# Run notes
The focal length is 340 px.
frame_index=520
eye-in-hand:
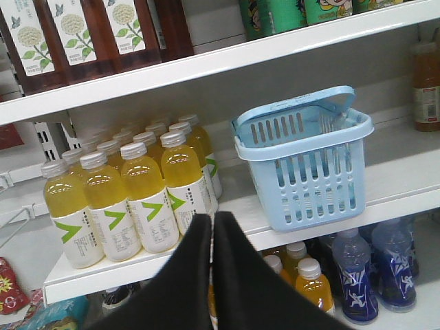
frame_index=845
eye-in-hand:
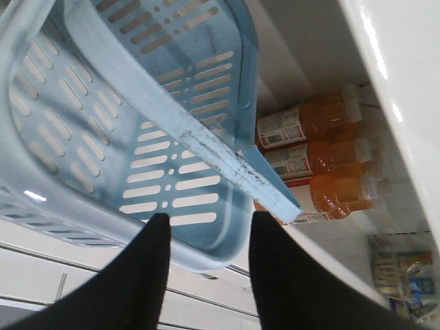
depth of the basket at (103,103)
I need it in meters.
0.349 meters
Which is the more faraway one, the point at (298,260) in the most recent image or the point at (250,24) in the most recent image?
the point at (250,24) in the most recent image
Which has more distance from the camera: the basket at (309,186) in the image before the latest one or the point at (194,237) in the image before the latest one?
the basket at (309,186) in the image before the latest one
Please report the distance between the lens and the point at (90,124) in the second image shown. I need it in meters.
0.328 meters
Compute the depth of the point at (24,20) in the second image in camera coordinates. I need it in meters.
0.137 meters
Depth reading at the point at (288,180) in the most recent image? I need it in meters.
0.585 meters
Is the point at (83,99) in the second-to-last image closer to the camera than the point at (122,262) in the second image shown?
no
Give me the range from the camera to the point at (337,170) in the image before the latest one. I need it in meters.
0.502 meters
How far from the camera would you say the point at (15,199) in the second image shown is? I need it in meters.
0.146 meters
